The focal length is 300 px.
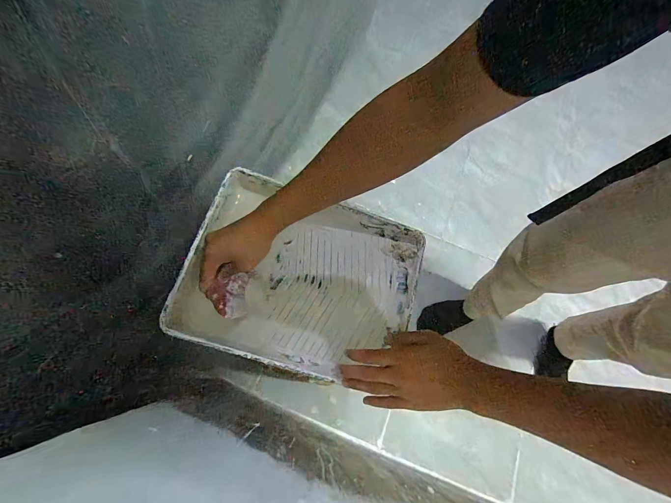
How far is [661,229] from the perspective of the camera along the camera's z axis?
1.282 ft

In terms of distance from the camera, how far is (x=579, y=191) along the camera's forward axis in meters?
0.462

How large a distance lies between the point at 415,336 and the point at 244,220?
0.262 m

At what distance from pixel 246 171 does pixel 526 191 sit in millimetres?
995

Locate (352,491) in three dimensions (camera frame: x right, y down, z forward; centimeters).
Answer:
(2.8, 39.3, 48.8)

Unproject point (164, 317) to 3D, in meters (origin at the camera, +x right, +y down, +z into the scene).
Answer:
(-0.232, 0.089, 0.403)

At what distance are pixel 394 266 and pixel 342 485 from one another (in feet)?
1.224

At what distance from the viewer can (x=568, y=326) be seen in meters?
0.840

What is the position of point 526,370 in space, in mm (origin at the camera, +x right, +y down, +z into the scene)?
(621, 386, 966)

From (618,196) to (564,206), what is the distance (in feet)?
0.244

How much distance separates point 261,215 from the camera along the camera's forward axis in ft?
1.237

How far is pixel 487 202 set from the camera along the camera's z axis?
3.494 ft

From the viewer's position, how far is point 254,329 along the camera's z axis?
466 mm

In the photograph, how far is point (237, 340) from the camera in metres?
0.455

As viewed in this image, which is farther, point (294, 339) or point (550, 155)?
point (550, 155)

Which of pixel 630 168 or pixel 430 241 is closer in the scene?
pixel 630 168

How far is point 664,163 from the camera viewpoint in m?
0.366

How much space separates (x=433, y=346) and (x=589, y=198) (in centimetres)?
34.7

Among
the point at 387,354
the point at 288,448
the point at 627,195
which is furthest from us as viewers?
the point at 288,448

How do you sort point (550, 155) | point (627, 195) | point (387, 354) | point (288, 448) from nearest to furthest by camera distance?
point (387, 354) < point (627, 195) < point (288, 448) < point (550, 155)

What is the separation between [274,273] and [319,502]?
0.327 m

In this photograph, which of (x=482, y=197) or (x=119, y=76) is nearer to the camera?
(x=119, y=76)

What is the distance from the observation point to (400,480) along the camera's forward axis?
665 millimetres
